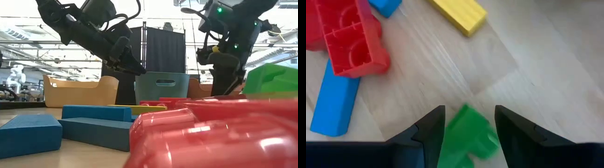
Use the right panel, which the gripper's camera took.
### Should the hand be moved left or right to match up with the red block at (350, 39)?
left

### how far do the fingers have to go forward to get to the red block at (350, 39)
around 2.4 centimeters

